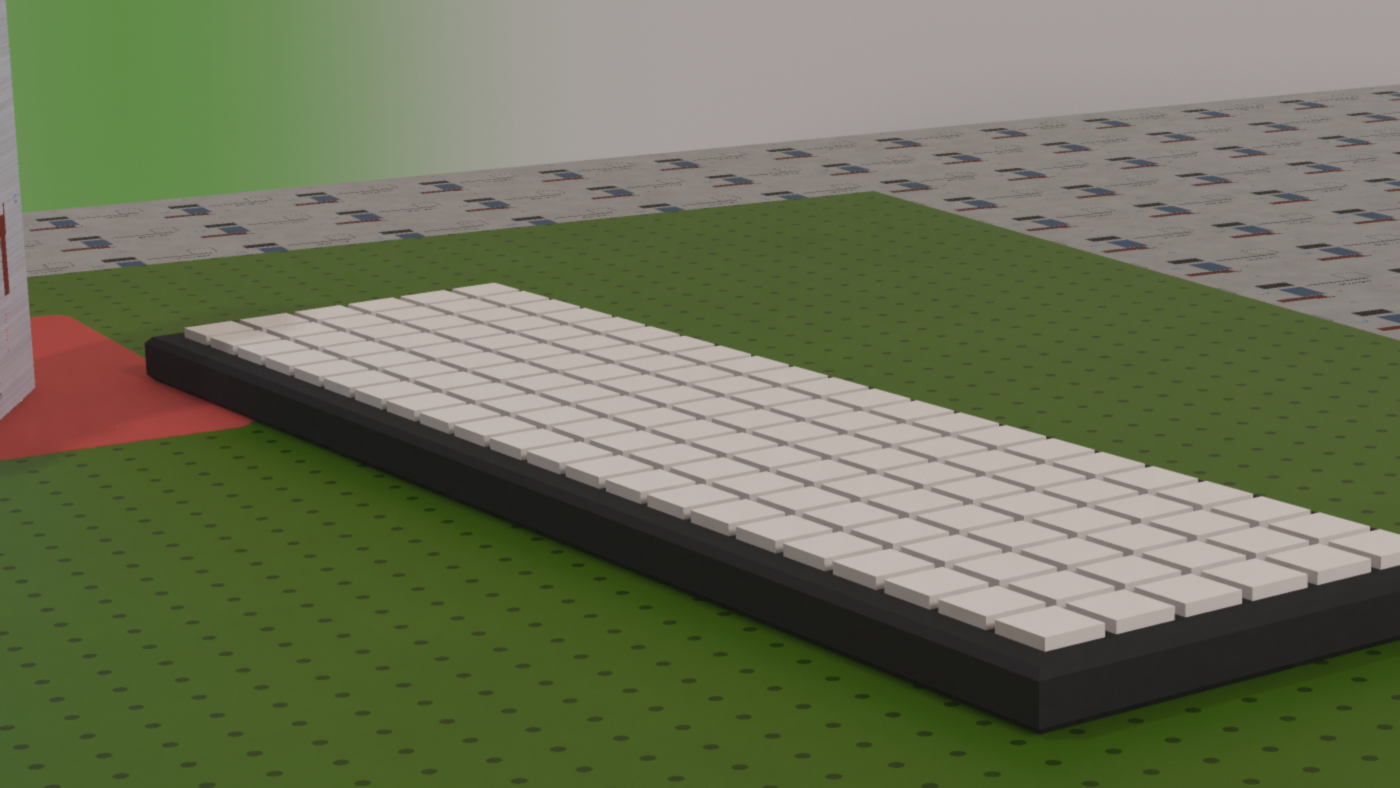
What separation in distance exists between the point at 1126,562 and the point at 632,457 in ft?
0.516

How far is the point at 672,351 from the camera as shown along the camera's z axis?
0.918 metres

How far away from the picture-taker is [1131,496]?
744mm

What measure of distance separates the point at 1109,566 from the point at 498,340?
0.991 feet

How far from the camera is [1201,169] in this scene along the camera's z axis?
5600mm

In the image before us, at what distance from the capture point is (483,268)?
1154 millimetres

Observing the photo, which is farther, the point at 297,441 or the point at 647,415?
the point at 297,441

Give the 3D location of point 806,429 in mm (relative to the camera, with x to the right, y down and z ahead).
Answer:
(28, 9, 816)

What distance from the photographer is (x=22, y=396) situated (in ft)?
3.127

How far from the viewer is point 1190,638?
645 millimetres

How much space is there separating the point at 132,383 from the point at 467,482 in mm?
203

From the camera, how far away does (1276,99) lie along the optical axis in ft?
21.271

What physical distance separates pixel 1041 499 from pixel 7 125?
368 mm

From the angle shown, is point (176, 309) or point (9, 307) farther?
point (176, 309)

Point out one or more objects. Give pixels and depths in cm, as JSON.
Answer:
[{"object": "keyboard", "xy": [816, 500], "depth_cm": 74.5}]

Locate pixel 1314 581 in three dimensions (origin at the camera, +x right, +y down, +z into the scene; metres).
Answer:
(0.133, 0.040, 0.676)

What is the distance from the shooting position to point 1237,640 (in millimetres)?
651

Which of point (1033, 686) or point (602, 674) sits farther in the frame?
point (602, 674)
